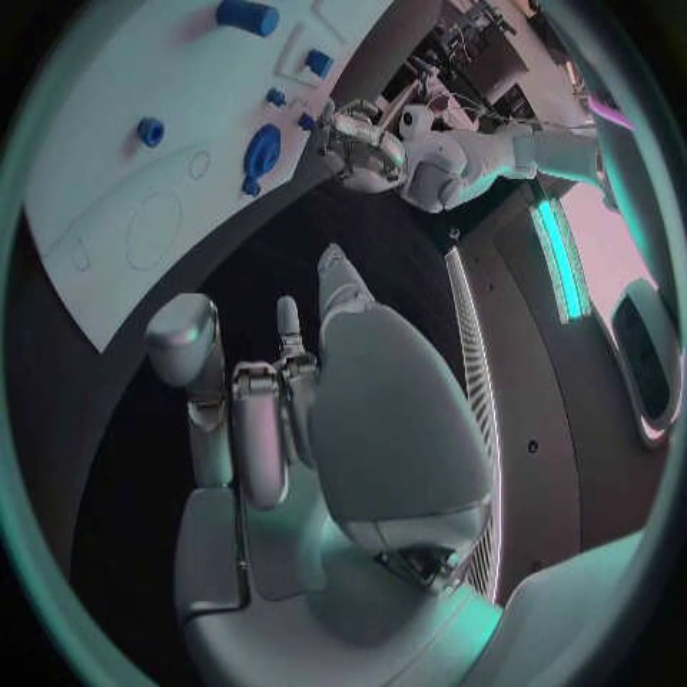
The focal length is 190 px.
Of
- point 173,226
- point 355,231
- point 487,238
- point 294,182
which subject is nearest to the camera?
point 173,226

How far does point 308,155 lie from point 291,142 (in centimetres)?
13.3

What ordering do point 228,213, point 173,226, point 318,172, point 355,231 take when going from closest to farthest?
point 173,226, point 228,213, point 318,172, point 355,231

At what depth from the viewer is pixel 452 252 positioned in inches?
93.63

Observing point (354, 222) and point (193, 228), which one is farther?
point (354, 222)

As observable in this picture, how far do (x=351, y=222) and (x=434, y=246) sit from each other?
1635 mm

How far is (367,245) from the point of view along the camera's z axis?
4.058 ft

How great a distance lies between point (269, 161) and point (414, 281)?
145.4cm

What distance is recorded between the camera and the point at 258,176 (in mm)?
208

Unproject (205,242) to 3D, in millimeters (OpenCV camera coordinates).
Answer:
(-185, -113, 219)

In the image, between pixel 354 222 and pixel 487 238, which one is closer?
pixel 354 222

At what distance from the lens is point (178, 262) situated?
0.18 metres

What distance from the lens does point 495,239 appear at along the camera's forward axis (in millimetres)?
1782

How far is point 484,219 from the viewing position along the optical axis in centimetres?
205.3

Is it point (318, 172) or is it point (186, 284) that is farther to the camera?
point (318, 172)

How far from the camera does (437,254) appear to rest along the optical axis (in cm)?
223.7

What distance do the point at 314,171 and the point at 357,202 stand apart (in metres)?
1.15

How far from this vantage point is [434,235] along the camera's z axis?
236.4 centimetres

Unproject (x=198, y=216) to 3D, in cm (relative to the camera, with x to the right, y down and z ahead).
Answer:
(-15.3, -11.1, 16.2)

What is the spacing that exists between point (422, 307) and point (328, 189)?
99.2cm

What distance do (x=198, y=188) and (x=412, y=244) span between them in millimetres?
2015

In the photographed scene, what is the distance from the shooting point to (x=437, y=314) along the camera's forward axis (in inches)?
58.48

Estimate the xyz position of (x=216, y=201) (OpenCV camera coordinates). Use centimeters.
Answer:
(-14.2, -13.4, 17.7)
